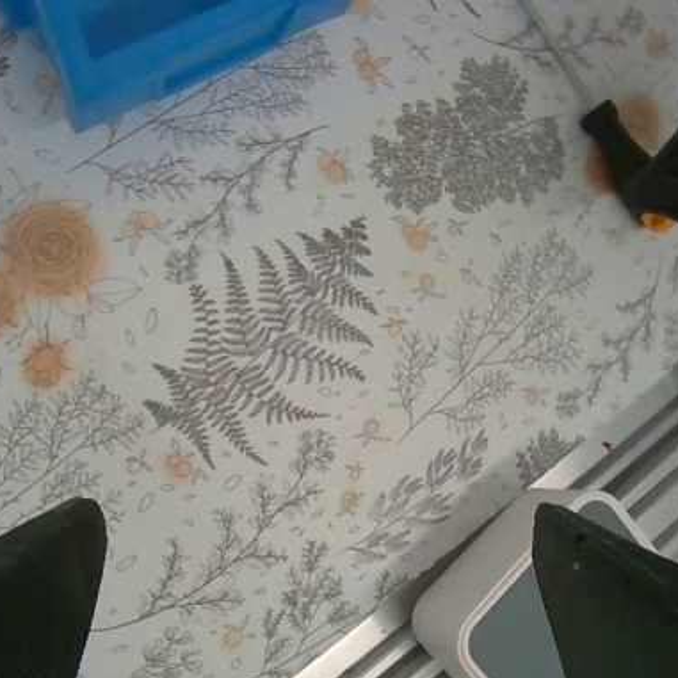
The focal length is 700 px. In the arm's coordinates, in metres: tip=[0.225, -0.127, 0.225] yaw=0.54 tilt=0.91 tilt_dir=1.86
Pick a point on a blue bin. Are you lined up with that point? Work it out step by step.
Blue bin: at (125, 54)
Going straight down, the gripper lands at: (189, 464)
Error right in the image ≈ -0.034 m
Error up in the image ≈ 0.174 m
Image right, in the arm's axes = (cos(yaw), sin(yaw)) = (cos(0.54), sin(0.54)) = (0.858, 0.514)
Image up, in the arm's axes = (-sin(yaw), cos(yaw)) = (-0.514, 0.858)
Move = error right × image right + error up × image up = -0.034 × (0.858, 0.514) + 0.174 × (-0.514, 0.858) = (-0.119, 0.132) m
Target = tip + move = (0.225, -0.127) + (-0.119, 0.132) = (0.106, 0.005) m
Length of the move = √((-0.119)² + 0.132²) = 0.178 m
Lined up (within 0.02 m)? 0.178 ≥ 0.02, so no
